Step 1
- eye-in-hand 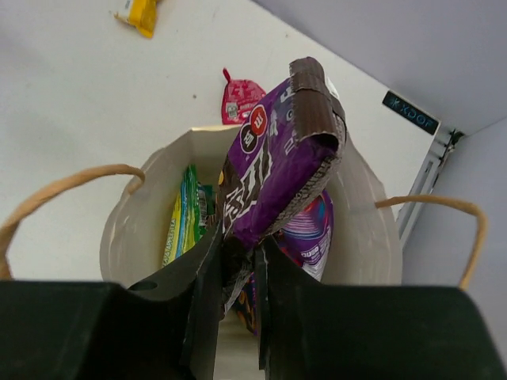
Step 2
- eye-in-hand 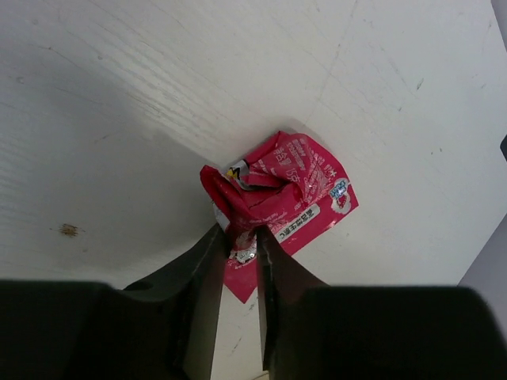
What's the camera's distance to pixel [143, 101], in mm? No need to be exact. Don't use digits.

One hundred twelve millimetres.

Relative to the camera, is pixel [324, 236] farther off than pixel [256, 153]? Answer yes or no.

Yes.

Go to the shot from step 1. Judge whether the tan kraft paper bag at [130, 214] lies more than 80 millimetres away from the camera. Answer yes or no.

Yes.

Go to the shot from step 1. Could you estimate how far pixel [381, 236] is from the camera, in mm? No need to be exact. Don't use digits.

Two hundred thirty-six millimetres.

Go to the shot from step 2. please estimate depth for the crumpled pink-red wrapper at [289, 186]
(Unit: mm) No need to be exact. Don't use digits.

One hundred thirty-two millimetres.

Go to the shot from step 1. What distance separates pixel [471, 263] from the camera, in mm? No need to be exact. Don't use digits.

Three hundred eighty-six millimetres.

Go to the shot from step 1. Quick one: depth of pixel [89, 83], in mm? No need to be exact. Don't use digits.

Four hundred eighty-six millimetres.

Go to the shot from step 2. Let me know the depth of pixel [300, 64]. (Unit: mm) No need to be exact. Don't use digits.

One hundred thirty-eight millimetres.

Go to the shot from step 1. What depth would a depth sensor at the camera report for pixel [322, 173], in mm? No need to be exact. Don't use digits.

Seventy-seven millimetres.

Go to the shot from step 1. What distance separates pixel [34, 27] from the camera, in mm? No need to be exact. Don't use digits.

Four hundred ninety-three millimetres.

